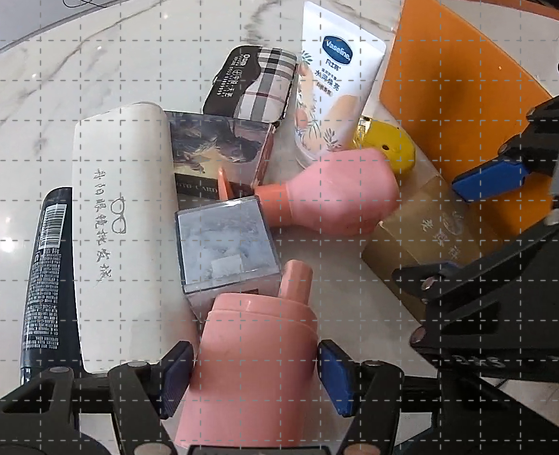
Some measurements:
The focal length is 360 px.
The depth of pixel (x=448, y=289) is 11.9 cm.
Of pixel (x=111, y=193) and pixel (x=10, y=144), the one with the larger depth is pixel (x=10, y=144).
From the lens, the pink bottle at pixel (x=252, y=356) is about 12.7 cm away.
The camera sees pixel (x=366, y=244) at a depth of 22.2 cm.
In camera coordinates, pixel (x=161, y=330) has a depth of 15.8 cm.
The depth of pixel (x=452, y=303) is 11.8 cm.
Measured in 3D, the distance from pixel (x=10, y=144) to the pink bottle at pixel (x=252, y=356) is 31.2 cm.
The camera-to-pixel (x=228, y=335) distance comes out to 13.1 cm.
